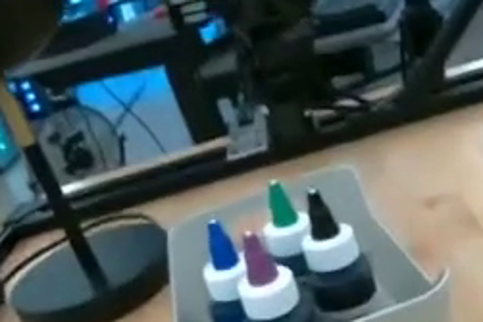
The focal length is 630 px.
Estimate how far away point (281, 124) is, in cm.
73.3
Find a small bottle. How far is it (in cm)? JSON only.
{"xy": [279, 311], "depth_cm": 29.8}
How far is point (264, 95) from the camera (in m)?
0.72
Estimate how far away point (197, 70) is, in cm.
107.4
